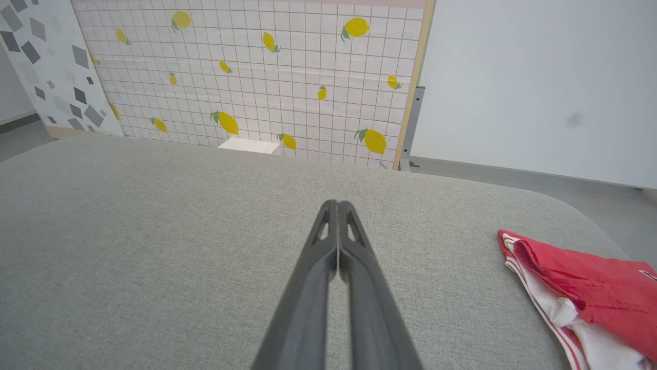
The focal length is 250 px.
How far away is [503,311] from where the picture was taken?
23.7 centimetres

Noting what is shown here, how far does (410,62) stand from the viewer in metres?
0.770

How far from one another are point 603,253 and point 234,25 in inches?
40.31

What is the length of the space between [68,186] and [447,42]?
104.4 cm

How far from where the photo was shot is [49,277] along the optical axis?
24.3 centimetres

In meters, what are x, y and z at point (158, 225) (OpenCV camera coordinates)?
(-0.207, 0.050, 0.304)

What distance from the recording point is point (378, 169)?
45.5 cm

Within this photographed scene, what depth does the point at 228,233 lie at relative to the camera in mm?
298

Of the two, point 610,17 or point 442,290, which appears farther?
point 610,17

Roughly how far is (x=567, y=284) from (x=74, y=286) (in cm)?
47.1

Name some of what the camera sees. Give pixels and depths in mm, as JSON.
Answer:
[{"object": "garment", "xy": [580, 292], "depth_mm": 221}]

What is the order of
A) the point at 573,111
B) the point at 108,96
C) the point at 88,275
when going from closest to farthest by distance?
1. the point at 88,275
2. the point at 573,111
3. the point at 108,96

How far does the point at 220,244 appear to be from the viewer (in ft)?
0.933

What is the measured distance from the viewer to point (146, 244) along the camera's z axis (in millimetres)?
279

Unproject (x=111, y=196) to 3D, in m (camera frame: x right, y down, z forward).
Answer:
(-0.305, 0.017, 0.347)

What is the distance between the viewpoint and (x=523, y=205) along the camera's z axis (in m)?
0.393

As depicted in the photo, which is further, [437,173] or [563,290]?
[437,173]

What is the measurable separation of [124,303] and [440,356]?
28.0cm
